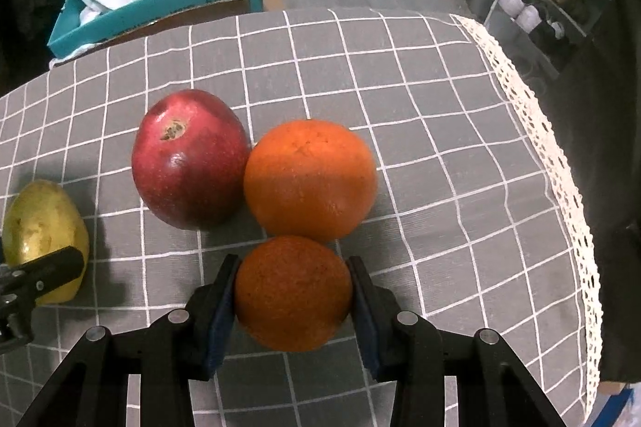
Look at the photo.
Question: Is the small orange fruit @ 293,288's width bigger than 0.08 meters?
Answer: nope

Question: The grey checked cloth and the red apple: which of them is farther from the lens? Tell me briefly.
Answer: The grey checked cloth, I'd say.

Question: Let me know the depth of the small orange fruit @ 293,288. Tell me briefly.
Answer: Somewhere near 0.087 meters.

